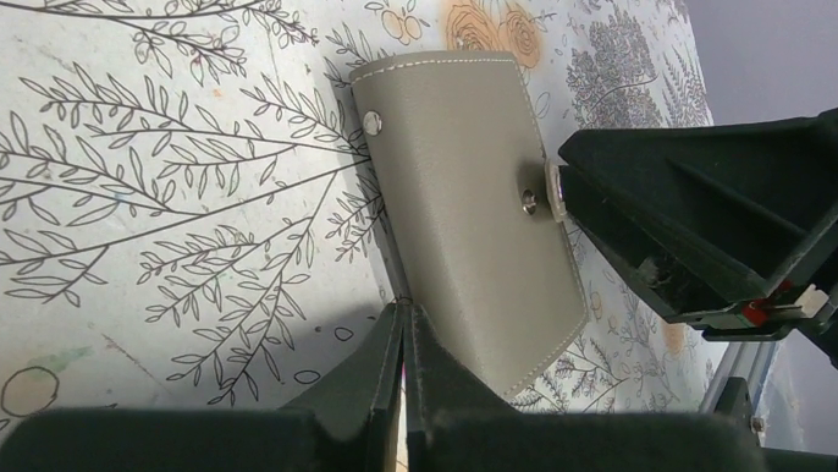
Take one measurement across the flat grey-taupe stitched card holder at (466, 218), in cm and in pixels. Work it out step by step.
Actual size: about 10.4 cm
Edge pixels: (428, 53), (524, 386)
Apparent size = sqrt((524 - 428)^2 + (386 - 53)^2) = 347 px
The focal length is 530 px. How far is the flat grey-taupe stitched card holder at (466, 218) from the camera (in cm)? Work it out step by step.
Distance from the camera = focal length * actual size / apparent size = 530 * 10.4 / 347 = 15.9 cm
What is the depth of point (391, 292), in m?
0.154
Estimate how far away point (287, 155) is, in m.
0.134
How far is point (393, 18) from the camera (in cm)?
17.2
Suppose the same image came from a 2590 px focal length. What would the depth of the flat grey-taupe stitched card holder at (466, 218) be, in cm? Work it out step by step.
Distance from the camera = focal length * actual size / apparent size = 2590 * 10.4 / 347 = 77.6 cm
